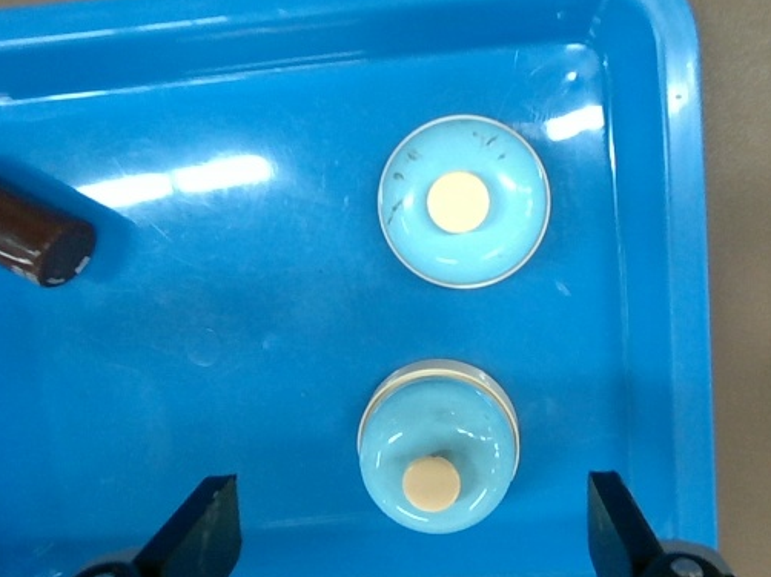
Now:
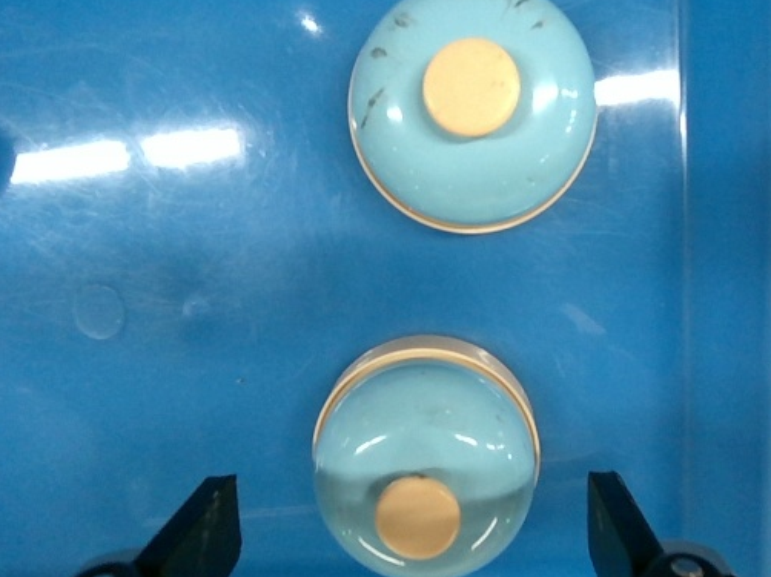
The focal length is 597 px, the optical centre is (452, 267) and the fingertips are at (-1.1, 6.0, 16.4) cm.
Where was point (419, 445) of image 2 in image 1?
[431, 436]
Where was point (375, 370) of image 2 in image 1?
[400, 385]
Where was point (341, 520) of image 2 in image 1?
[380, 491]
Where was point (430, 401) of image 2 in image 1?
[439, 405]
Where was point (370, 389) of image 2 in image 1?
[397, 398]
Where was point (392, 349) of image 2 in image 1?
[412, 369]
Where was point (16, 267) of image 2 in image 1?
[145, 316]
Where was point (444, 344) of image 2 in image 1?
[449, 365]
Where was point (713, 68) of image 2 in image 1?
[629, 157]
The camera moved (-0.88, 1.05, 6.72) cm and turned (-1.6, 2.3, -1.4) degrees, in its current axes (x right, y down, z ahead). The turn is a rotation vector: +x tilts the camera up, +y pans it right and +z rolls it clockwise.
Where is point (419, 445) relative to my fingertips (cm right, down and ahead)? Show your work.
In image 1: (431, 436)
Lens distortion: small
Without the rotation = (431, 436) rotated by (1.6, -2.3, 1.4) degrees = (403, 418)
Shift in y = 418 - 445 = -27 px
Pixels from centre = 418 - 267 = 151 px
Depth = (focal length · move down - pixels from centre · move ahead) / shift = (597 · 1.05 - 151 · 6.72) / (-27) = (626.85 - 1014.72) / (-27) = -387.87 / (-27) = 14.4 cm
Right of the camera = (x - centre x) · depth / focal length = (419 - 452) · 14.4 / 597 = -0.8 cm
Down from the camera = (y - centre y) · depth / focal length = (445 - 267) · 14.4 / 597 = 4.3 cm
From the fingertips = (right, down, depth) - fingertips = (-0.8, 4.3, 14.4) - (-1.1, 6.0, 16.4) = (0.3, -1.7, -2.0) cm
If I closed now, would that point be between the fingertips? no
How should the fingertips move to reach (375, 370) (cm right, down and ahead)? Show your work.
In image 1: (400, 385)
Lens distortion: small
Without the rotation = (400, 385) rotated by (1.6, -2.3, 1.4) degrees = (373, 367)
Shift in y = 367 - 370 = -3 px, too small to triangulate
Depth by eye ≈ 15.7 cm
Right of the camera = (x - centre x) · depth / focal length = (375 - 452) · 15.7 / 597 = -2.0 cm
Down from the camera = (y - centre y) · depth / focal length = (370 - 267) · 15.7 / 597 = 2.7 cm
From the fingertips = (right, down, depth) - fingertips = (-2.0, 2.7, 15.7) - (-1.1, 6.0, 16.4) = (-0.9, -3.3, -0.7) cm
If I closed now, would that point be between the fingertips? no
